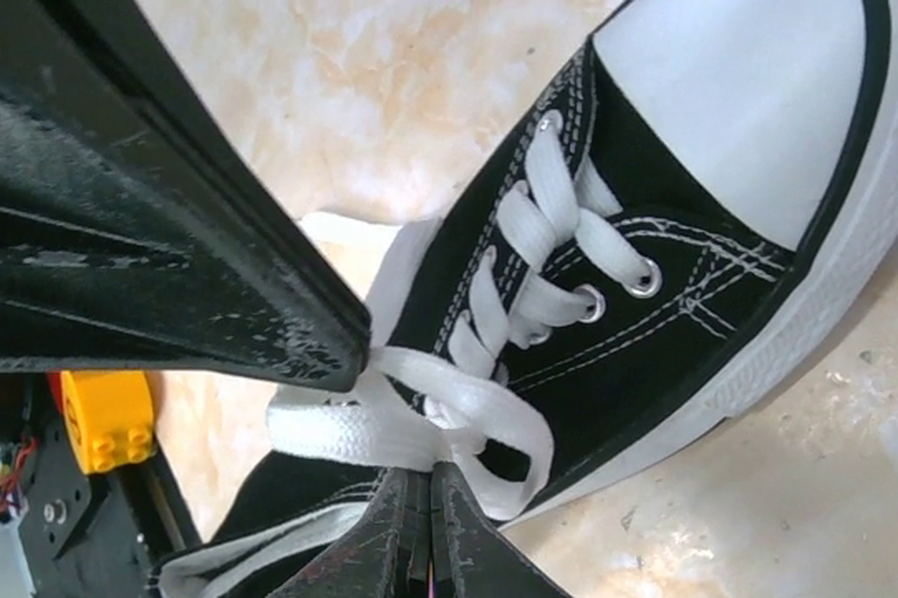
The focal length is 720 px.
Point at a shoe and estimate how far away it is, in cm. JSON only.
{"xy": [645, 262], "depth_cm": 15.6}
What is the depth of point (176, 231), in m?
0.11
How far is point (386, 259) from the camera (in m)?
0.19
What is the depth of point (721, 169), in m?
0.14
